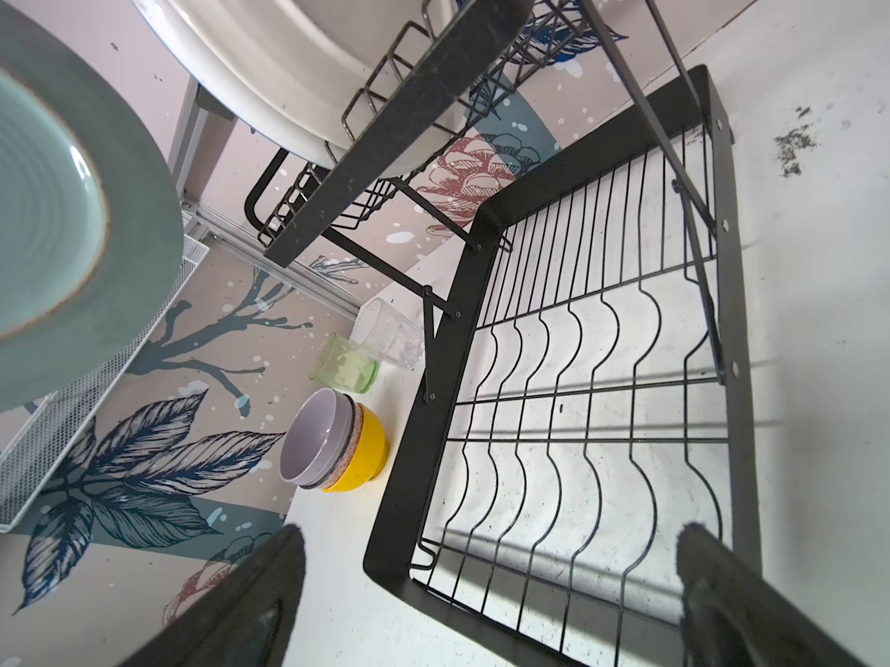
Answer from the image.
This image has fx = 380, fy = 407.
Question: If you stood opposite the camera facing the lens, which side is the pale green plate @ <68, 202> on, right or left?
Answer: right

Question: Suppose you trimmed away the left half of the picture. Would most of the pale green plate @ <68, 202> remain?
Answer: no

